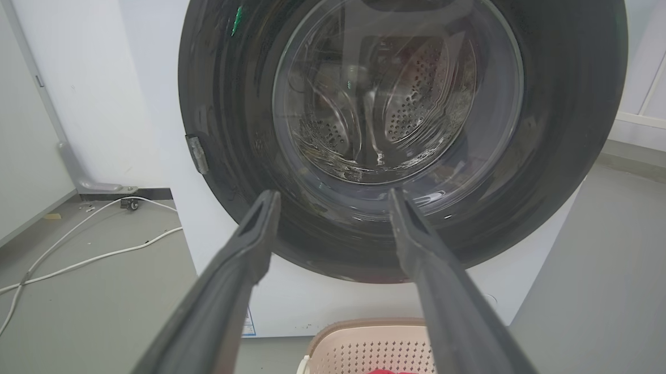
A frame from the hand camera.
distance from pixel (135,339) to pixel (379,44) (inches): 29.9
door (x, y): (569,97)
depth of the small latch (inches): 12.9
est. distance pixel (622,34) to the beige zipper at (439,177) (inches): not in view
